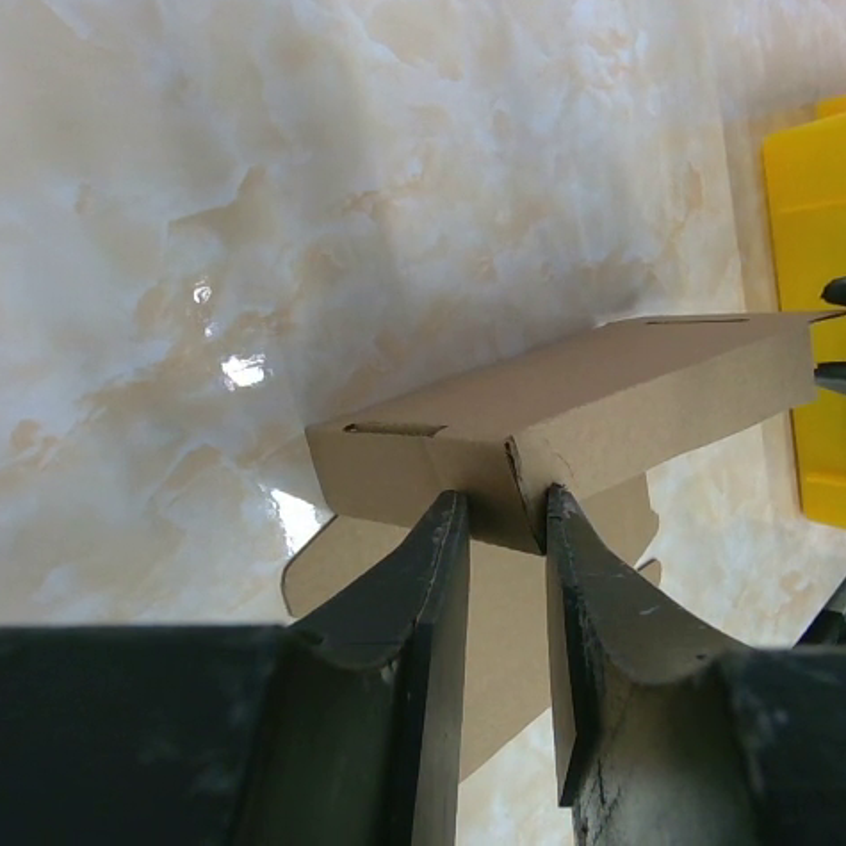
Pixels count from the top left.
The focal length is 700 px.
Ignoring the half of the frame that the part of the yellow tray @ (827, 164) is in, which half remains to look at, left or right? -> left
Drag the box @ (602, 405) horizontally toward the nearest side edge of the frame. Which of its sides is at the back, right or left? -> left
